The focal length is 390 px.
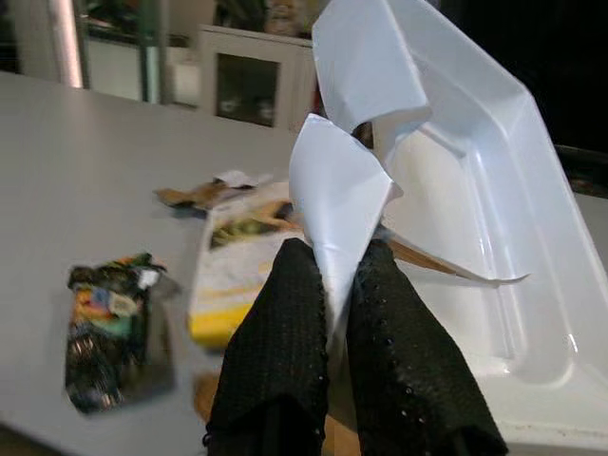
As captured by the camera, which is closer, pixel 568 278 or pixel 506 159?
pixel 568 278

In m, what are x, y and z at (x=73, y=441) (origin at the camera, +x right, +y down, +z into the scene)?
(-0.116, 0.109, 0.193)

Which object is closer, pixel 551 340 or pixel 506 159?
pixel 551 340

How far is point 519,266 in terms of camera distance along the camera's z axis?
17.8cm

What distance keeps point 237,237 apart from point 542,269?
212mm

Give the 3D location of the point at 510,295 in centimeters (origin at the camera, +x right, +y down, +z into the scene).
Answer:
(9.2, 3.2, 17.3)

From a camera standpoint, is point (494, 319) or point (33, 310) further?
point (33, 310)

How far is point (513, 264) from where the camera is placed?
181 mm

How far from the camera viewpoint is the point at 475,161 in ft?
0.683

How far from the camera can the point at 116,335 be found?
23.2 cm

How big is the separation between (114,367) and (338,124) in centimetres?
18.4

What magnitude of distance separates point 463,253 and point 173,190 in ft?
1.206

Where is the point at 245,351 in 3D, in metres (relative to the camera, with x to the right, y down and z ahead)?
(-0.009, 0.020, 0.062)

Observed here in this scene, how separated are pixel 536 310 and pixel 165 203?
1.229ft

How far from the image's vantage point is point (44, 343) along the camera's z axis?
0.794ft

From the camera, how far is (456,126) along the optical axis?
0.665 ft

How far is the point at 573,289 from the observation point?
6.18 inches

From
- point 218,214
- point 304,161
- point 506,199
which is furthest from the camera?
point 218,214

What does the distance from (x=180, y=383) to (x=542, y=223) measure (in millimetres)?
214

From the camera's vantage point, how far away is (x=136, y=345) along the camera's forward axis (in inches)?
8.90

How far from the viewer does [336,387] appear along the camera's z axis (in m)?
0.073

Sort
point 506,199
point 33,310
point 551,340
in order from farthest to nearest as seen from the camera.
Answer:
point 33,310
point 506,199
point 551,340

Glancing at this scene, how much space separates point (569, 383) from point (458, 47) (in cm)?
14.8
